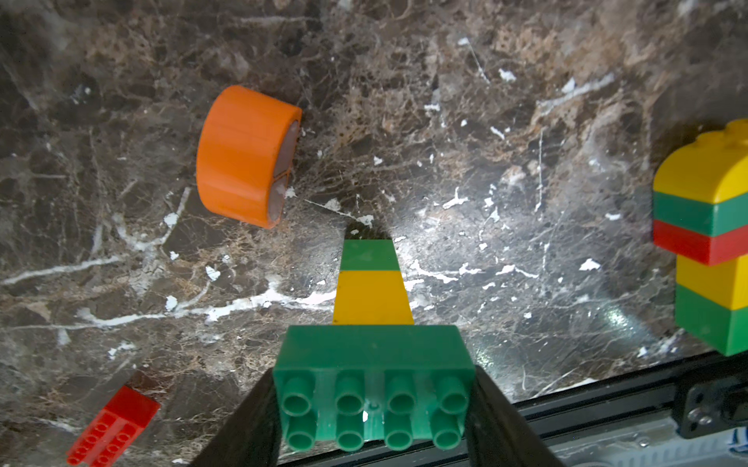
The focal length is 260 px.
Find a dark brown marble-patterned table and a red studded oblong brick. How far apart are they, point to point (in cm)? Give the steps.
Dark brown marble-patterned table: at (486, 121), depth ≈ 14.7 cm
Red studded oblong brick: at (112, 424), depth ≈ 19.1 cm
Gap in the image plane ≈ 31.8 cm
Depth gap = 19.1 - 14.7 = 4.4 cm
Total distance = sqrt(gap in the image plane^2 + depth gap^2) = sqrt(31.8^2 + 4.4^2) = 32.1 cm
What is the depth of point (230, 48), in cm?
13.0
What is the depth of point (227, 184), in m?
0.12
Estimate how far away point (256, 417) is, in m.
0.07
